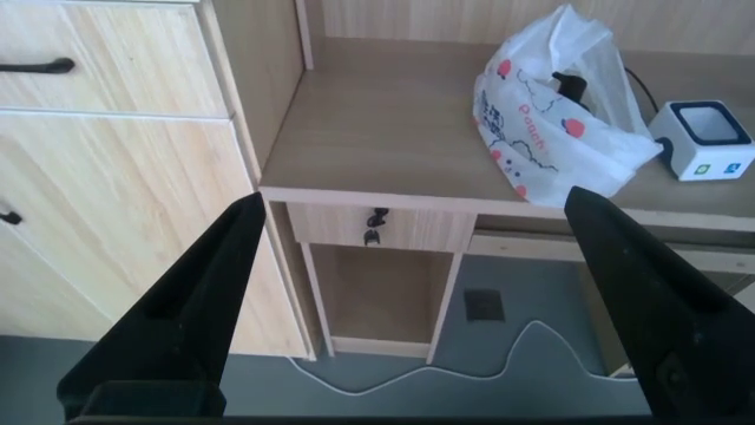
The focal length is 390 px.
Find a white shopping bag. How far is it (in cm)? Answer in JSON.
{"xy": [562, 148], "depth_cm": 46.1}
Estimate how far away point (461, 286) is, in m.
1.104
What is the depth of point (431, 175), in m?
0.523
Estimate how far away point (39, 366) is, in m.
0.968
